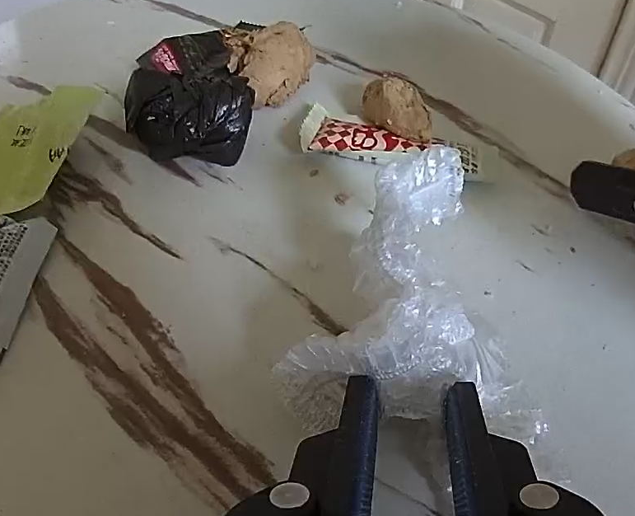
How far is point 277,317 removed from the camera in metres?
0.177

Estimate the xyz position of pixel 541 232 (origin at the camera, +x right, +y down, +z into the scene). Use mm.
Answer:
(92, -11, 207)

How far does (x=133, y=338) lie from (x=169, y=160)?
89mm

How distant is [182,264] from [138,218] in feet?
0.113

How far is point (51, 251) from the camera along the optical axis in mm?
206

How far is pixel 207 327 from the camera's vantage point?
176 millimetres

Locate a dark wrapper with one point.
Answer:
(184, 53)

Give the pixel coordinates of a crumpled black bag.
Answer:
(192, 113)

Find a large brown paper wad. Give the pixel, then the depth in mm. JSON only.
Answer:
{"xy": [278, 76], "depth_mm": 249}

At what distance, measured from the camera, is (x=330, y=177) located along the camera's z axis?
22.6cm

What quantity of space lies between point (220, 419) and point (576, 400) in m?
0.119

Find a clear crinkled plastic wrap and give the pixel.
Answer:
(414, 269)

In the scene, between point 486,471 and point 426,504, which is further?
point 426,504

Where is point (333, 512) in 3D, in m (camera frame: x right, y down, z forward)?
(0.002, 0.043, 0.084)

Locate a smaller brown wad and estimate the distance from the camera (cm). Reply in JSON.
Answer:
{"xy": [398, 109], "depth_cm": 22.4}

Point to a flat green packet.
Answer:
(19,154)

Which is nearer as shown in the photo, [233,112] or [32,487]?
[32,487]

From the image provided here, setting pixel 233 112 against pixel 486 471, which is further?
pixel 233 112

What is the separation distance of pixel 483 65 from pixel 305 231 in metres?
0.171

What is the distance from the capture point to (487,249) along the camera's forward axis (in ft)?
0.668

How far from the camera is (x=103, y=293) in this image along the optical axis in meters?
0.191

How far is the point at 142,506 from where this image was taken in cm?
14.3

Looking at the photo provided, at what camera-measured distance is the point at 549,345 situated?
17.5cm
